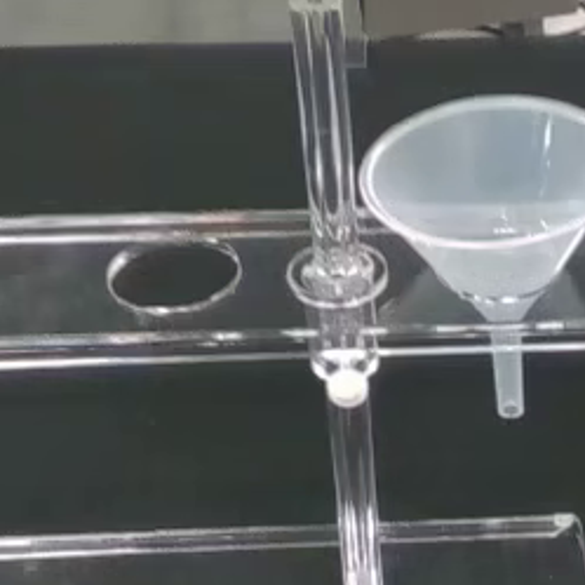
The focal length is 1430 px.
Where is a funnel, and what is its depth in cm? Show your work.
Pixel: (492, 186)
Opposite edges: (361, 180), (560, 271)
Size in pixels = √((560 - 361)² + (271 - 180)²) = 219 px
Real size ≈ 7.3 cm
Depth = focal length × real size / size in pixels = 1430 × 7.3 / 219 = 47.7 cm
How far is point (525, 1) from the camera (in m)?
1.80
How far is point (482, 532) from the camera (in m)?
0.66
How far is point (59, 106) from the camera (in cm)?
94.0
